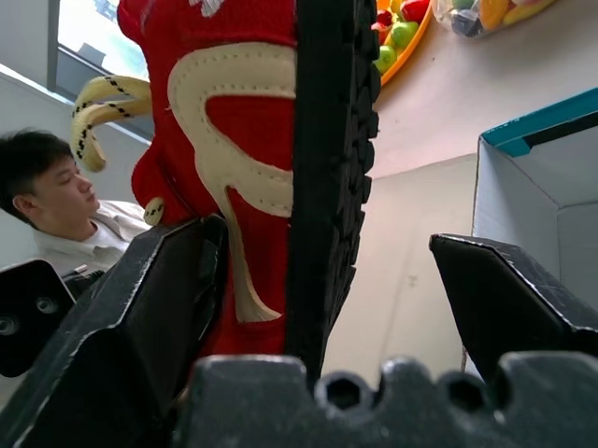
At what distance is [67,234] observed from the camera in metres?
0.899

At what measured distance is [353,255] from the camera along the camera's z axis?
104mm

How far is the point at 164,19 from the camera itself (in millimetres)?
76

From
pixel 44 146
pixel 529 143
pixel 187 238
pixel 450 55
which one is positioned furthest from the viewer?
pixel 44 146

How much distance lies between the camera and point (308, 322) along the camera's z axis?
89 mm

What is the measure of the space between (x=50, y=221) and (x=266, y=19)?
39.31 inches

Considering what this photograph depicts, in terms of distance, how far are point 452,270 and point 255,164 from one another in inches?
2.25

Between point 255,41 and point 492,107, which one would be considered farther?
point 492,107

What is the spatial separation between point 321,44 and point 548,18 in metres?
0.361

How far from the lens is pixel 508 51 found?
0.335 meters

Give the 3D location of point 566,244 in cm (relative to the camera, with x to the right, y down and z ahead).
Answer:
(16.6, 1.2, 22.3)

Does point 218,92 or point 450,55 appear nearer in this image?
point 218,92

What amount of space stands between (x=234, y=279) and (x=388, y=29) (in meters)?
0.502

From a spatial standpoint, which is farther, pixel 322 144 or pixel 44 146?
pixel 44 146

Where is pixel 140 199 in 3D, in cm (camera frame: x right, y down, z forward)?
(-4.7, -0.8, 11.3)

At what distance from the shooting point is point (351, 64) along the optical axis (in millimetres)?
64

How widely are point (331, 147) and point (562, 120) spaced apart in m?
0.163

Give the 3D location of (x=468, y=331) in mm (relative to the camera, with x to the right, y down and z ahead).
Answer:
(42, 26, 88)

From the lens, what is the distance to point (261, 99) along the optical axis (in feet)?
0.245

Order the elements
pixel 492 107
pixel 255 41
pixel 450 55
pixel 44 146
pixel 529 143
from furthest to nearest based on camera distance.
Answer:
1. pixel 44 146
2. pixel 450 55
3. pixel 492 107
4. pixel 529 143
5. pixel 255 41

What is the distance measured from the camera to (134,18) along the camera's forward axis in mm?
86

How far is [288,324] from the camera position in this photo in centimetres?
9.2

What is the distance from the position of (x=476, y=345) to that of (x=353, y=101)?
0.200 feet
